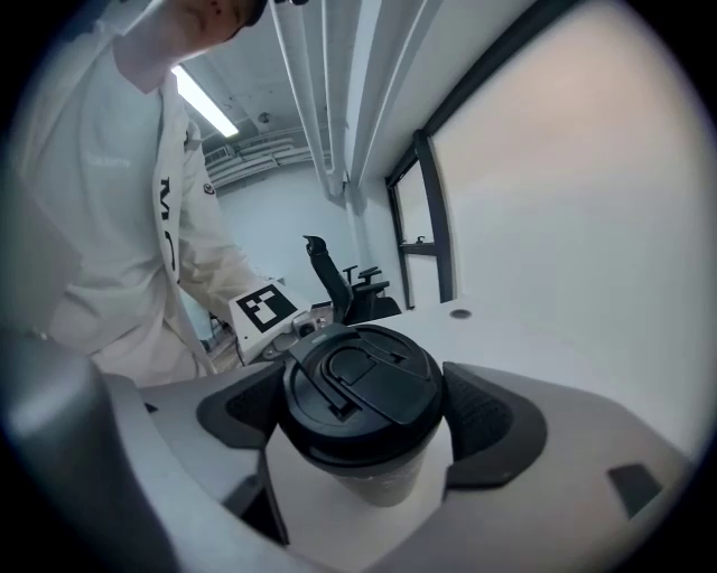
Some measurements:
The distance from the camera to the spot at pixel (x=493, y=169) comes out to 58.7 cm.
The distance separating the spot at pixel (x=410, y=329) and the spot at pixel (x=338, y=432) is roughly 44.3 cm.
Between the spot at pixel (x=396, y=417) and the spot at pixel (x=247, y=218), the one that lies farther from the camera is the spot at pixel (x=247, y=218).
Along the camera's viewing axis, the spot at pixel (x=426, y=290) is 165.8 cm out.
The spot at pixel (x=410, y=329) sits 46.9 cm from the camera.
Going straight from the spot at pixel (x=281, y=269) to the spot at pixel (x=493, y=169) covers 325.9 cm.
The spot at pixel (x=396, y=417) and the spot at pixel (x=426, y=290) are 172.9 cm apart.
